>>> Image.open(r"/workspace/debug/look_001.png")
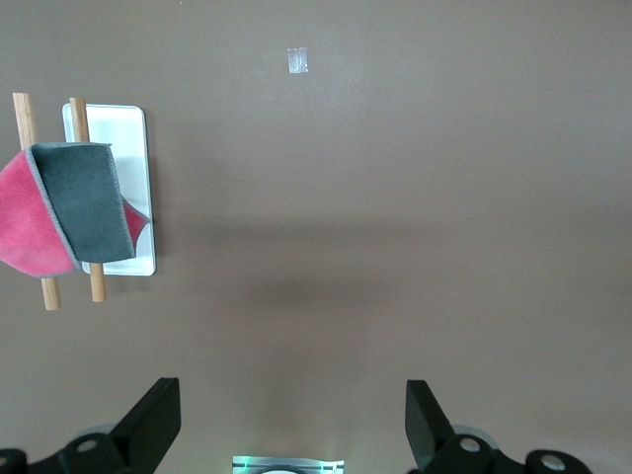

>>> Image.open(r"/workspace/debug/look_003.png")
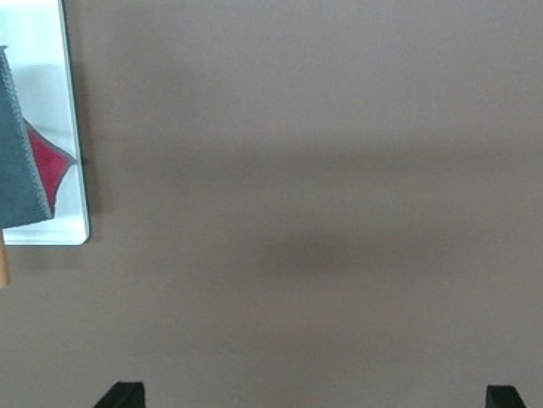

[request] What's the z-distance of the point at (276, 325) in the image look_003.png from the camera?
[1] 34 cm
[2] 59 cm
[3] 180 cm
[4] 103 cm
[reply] [2]
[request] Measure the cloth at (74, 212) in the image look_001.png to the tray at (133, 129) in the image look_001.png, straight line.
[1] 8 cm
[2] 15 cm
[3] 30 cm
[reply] [2]
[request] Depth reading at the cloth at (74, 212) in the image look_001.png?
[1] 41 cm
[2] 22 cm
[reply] [1]
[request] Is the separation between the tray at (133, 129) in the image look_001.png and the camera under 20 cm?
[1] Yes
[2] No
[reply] [2]
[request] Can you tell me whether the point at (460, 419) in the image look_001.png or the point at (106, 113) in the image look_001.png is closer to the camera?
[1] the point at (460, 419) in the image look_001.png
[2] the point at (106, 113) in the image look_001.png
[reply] [2]
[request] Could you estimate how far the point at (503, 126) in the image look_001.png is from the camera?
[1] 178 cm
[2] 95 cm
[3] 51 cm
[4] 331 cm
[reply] [3]
